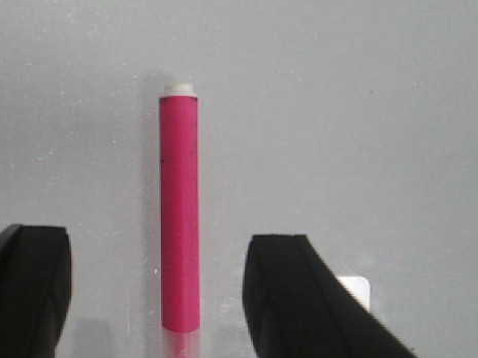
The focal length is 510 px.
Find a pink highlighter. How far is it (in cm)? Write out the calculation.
Position in the image: (179, 104)
Endpoints: (161, 252), (198, 251)
Size in the image = √((198 − 161)² + (252 − 251)²) = 37 px
True size ≈ 1.5 cm
Distance = focal length × true size ÷ size in the image = 510 × 1.5 ÷ 37 = 20.7 cm
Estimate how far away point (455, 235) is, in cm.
22.2
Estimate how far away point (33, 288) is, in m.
0.091
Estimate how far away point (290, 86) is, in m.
0.215
